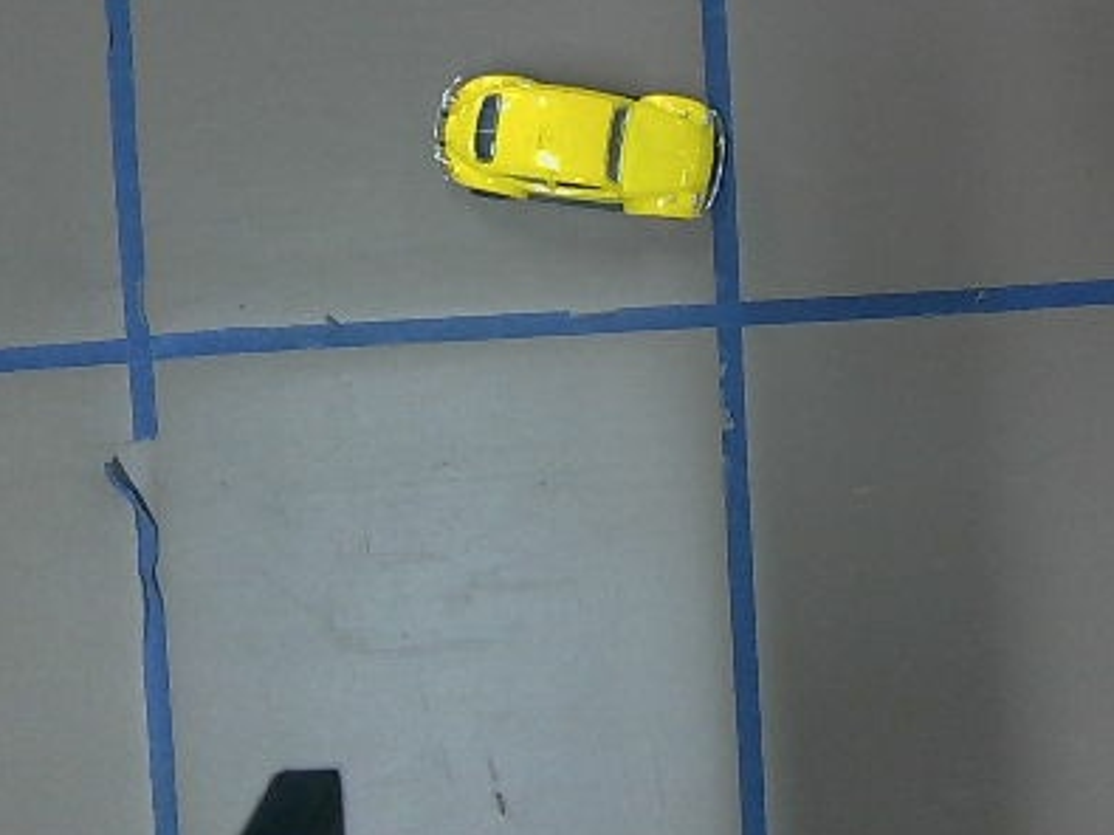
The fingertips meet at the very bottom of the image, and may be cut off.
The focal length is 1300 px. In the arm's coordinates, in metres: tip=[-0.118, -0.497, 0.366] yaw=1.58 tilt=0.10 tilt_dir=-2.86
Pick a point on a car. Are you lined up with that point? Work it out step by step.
Car: at (520, 136)
Spot straight below the gripper: (688, 463)
Offset right in the picture ≈ -0.063 m
Offset up in the picture ≈ 0.129 m
Picture right, in the arm's axes = (cos(yaw), sin(yaw)) = (cos(1.58), sin(1.58)) = (-0.009, 1.000)
Picture up, in the arm's axes = (-sin(yaw), cos(yaw)) = (-1.000, -0.009)
Move = offset right × picture right + offset up × picture up = -0.063 × (-0.009, 1.000) + 0.129 × (-1.000, -0.009) = (-0.128, -0.064) m
New position = tip + move = (-0.118, -0.497) + (-0.128, -0.064) = (-0.246, -0.561) m
Length of the move = √((-0.128)² + (-0.064)²) = 0.143 m
Lined up (within 0.02 m)? 0.143 ≥ 0.02, so no
